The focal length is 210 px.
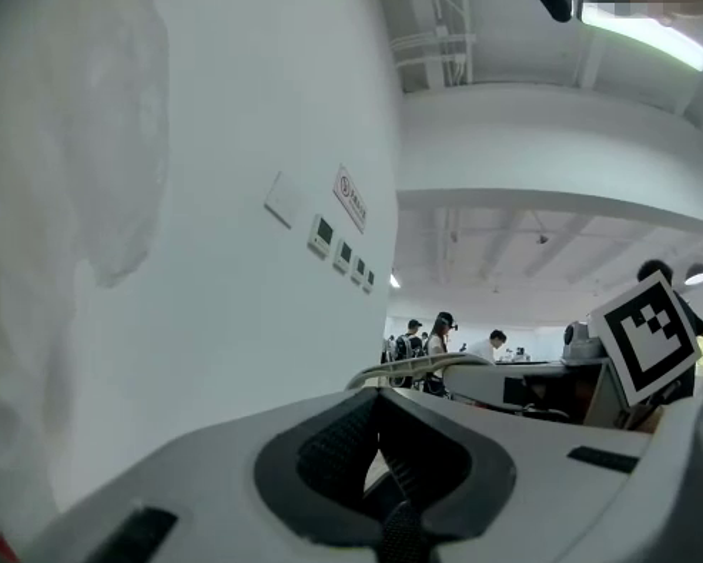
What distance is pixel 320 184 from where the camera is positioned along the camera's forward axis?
0.540m

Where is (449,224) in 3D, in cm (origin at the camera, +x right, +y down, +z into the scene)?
(167.7, -99.4, 340.0)

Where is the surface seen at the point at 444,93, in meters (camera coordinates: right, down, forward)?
(0.795, -1.726, 1.473)

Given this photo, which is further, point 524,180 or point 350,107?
point 524,180

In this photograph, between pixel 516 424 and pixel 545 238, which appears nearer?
pixel 516 424

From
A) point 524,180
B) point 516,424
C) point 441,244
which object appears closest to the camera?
point 516,424

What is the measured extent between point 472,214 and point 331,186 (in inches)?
126.16

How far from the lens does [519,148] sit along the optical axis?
3.539 ft

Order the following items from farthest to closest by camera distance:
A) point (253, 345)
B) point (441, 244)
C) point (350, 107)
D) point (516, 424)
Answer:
point (441, 244) → point (350, 107) → point (253, 345) → point (516, 424)

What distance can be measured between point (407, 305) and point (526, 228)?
3.079 metres

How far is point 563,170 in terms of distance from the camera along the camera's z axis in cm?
91.8

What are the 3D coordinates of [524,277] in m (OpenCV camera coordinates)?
(3.743, -0.101, 3.843)

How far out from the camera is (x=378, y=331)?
1.096 m

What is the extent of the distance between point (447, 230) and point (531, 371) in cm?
382.3

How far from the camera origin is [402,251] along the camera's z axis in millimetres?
4291

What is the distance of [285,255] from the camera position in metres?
0.449

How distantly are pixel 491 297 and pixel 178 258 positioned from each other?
5405mm

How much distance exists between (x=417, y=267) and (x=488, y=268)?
5.042ft

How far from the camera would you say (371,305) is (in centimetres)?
98.1

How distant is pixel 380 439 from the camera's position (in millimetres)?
96

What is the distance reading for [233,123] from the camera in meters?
0.288

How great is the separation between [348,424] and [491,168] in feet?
5.208

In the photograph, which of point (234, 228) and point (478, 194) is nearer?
point (234, 228)
